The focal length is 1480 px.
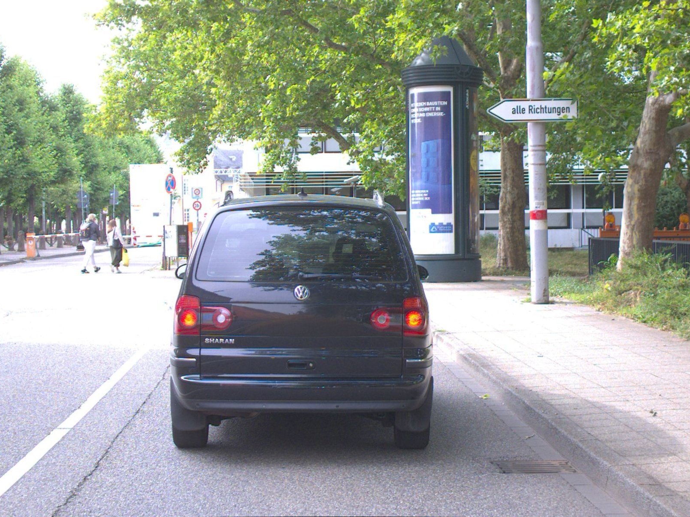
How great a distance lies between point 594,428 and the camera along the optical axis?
404 inches

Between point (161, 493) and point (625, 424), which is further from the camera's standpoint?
point (625, 424)

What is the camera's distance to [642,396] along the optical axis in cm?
1185

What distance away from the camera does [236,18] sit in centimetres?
3148

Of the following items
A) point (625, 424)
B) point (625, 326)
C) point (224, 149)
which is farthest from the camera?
point (224, 149)

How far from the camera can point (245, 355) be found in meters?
8.96

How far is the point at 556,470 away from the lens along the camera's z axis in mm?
9591

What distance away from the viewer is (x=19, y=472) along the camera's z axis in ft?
29.8

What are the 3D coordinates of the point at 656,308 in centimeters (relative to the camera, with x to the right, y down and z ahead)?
(426, 68, 2029)

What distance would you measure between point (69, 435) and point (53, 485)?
2058 millimetres

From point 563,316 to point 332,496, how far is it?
12.3 meters

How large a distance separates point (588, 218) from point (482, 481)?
61964 mm

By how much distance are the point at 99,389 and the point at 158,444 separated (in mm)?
3252

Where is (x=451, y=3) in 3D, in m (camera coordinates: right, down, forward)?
(1.69, -4.02, 23.39)

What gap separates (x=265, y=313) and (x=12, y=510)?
76.7 inches

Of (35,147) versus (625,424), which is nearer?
(625,424)

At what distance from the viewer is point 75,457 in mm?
9674

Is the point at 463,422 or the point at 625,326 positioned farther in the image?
the point at 625,326

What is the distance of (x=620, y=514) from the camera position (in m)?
8.20

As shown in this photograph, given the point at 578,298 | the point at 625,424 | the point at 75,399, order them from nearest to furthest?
the point at 625,424, the point at 75,399, the point at 578,298

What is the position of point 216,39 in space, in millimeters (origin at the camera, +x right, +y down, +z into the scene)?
(-3193, -5401, 36579)

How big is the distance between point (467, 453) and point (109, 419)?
10.1ft

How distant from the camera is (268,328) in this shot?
860 centimetres
